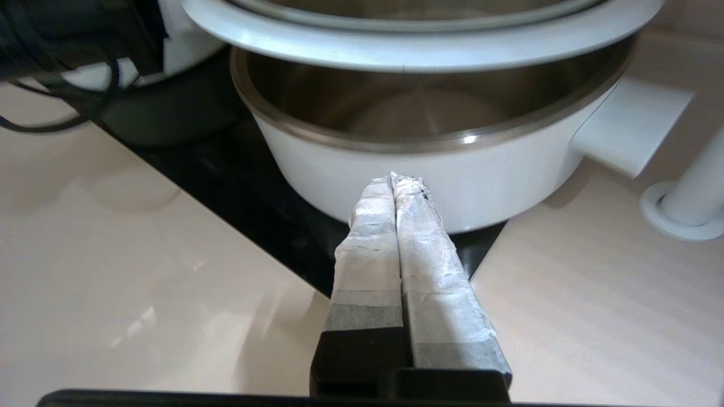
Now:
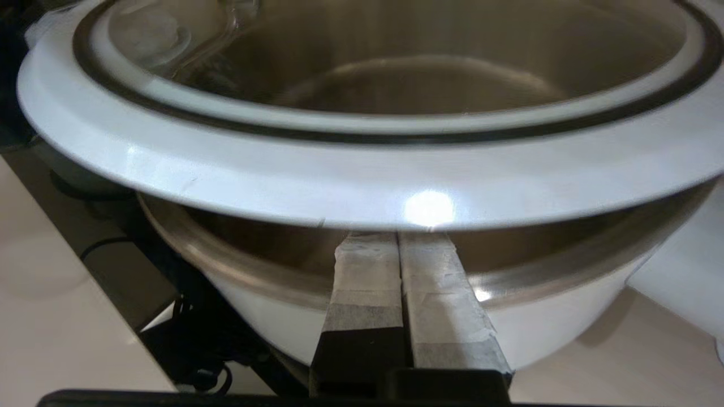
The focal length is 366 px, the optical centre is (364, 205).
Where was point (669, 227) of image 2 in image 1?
[592, 95]
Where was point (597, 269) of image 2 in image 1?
[548, 119]
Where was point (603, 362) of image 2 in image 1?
[567, 218]
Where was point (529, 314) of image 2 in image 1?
[510, 152]
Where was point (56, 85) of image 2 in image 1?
[225, 19]
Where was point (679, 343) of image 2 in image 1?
[620, 204]
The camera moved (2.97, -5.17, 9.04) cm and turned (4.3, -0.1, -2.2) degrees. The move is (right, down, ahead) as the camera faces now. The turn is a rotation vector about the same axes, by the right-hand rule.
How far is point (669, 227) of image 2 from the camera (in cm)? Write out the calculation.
In image 1: (592, 95)
Lens distortion: small
With the camera's turn undone = (592, 95) rotated by (-4.3, 0.1, 2.2) degrees = (592, 133)
Disparity in y = 133 - 227 = -94 px
Pixels from centre = 133 - 205 = -72 px
Depth = (focal length × move down - pixels from centre × move ahead) / disparity = (366 × (-5.17) - (-72) × 9.04) / (-94) = (-1892.22 - (-650.88)) / (-94) = -1241.34 / (-94) = 13.2 cm
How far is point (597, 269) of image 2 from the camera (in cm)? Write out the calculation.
In image 1: (548, 119)
Lens distortion: small
With the camera's turn undone = (548, 119) rotated by (-4.3, 0.1, 2.2) degrees = (549, 154)
Disparity in y = 154 - 269 = -115 px
Pixels from centre = 154 - 205 = -51 px
Depth = (focal length × move down - pixels from centre × move ahead) / disparity = (366 × (-5.17) - (-51) × 9.04) / (-115) = (-1892.22 - (-461.04)) / (-115) = -1431.18 / (-115) = 12.4 cm
